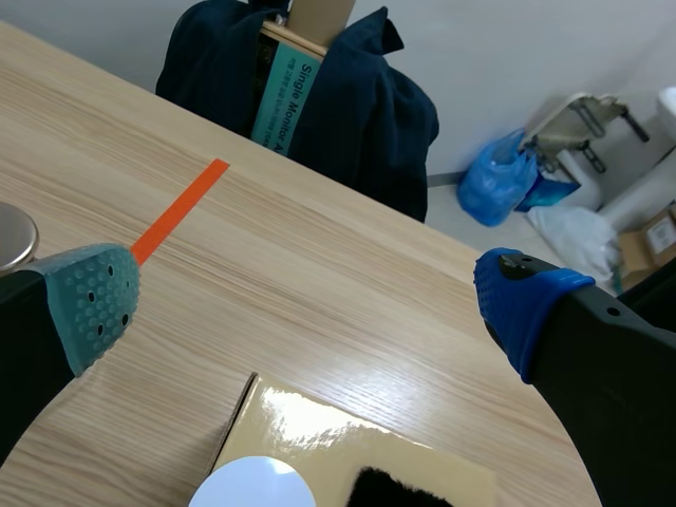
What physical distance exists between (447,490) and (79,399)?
270 millimetres

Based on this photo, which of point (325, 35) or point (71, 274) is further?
point (325, 35)

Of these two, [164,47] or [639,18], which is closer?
[164,47]

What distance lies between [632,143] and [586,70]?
569mm

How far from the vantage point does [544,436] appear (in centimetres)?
42.7

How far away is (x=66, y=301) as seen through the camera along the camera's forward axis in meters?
0.084

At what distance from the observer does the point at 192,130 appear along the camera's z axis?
0.529 m

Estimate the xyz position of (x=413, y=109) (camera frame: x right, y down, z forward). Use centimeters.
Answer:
(10.7, -22.1, 64.2)

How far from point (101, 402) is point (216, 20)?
0.527 meters

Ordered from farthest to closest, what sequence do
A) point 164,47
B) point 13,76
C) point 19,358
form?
1. point 164,47
2. point 13,76
3. point 19,358

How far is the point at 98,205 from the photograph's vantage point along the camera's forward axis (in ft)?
1.356

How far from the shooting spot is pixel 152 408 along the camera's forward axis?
319 mm

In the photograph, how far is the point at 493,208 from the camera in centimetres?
185.6

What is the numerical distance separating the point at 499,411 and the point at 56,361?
43.3 centimetres

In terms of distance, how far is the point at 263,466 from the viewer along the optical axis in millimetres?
226

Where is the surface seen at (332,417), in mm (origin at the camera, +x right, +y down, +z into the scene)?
(-8, 104, 257)

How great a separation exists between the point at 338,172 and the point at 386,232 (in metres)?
0.136

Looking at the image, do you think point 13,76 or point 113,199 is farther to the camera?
point 13,76

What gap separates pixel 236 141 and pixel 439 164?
139.0 cm

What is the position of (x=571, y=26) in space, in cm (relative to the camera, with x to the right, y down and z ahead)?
(81.6, -80.6, 146.2)

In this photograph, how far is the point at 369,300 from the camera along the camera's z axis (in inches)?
18.06

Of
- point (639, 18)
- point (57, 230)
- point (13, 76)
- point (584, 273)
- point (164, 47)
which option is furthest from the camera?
point (584, 273)

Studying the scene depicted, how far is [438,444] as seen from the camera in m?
0.383
